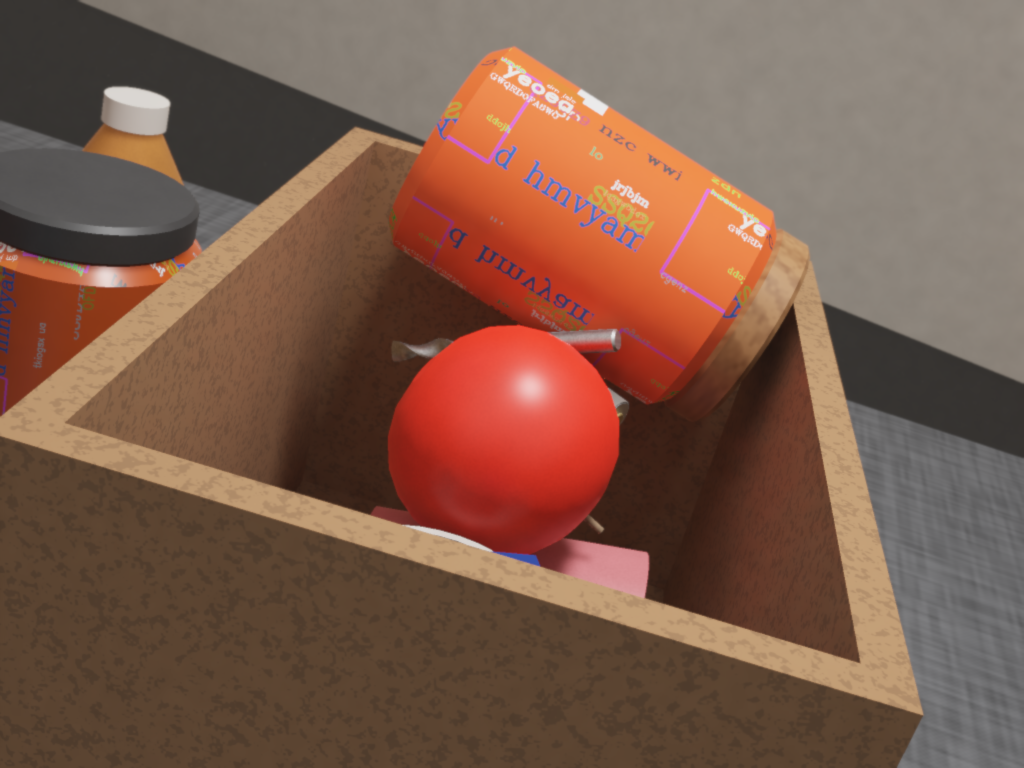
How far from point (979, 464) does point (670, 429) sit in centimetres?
36.1

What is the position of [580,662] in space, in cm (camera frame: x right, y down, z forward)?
(1.4, 5.8, 26.0)

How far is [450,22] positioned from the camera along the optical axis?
342.5 cm

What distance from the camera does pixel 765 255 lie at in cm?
44.4

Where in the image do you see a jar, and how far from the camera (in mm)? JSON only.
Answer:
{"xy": [598, 234], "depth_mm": 432}

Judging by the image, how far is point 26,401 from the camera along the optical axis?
272 mm

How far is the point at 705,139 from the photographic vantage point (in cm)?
319.2

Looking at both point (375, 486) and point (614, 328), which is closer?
point (614, 328)

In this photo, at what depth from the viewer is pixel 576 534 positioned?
580mm

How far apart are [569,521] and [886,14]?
2798 millimetres

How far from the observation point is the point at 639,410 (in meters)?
0.551

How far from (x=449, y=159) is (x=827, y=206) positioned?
280.9 centimetres

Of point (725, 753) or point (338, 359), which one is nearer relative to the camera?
point (725, 753)

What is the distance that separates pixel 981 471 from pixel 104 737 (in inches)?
26.00

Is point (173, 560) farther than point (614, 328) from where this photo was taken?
No

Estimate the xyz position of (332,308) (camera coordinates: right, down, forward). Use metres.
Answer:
(-0.077, -0.032, 0.536)

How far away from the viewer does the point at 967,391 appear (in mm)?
2851

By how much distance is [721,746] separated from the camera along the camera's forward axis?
10.35 inches
